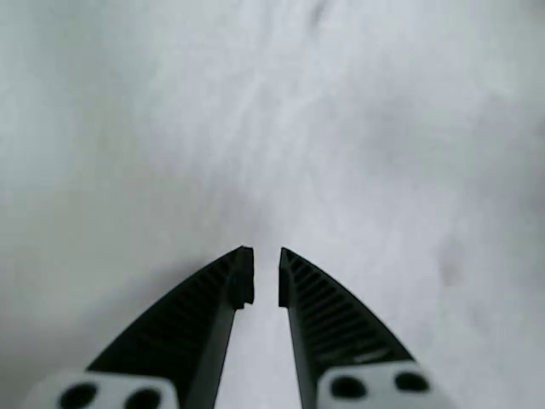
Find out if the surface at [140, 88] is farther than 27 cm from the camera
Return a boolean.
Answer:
false
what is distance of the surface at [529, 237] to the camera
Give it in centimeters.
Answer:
Its depth is about 13.8 cm.
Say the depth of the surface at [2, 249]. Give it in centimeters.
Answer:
I'd estimate 15.1 cm.
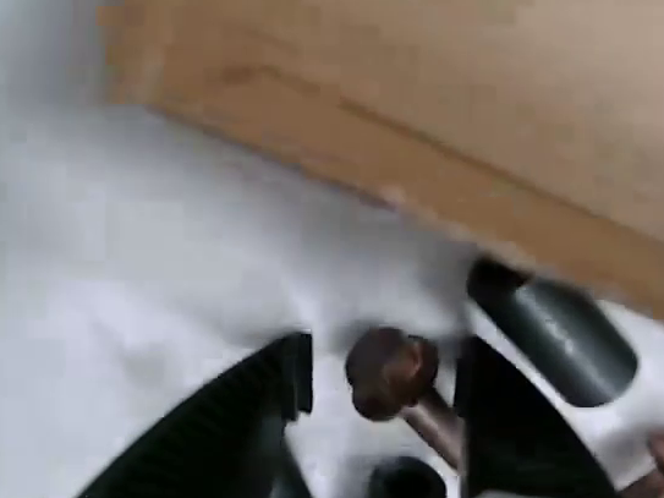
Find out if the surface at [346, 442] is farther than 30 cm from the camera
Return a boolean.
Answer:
false
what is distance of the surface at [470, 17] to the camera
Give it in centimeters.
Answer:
Its depth is about 9.6 cm.
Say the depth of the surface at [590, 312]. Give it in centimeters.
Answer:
I'd estimate 11.3 cm.
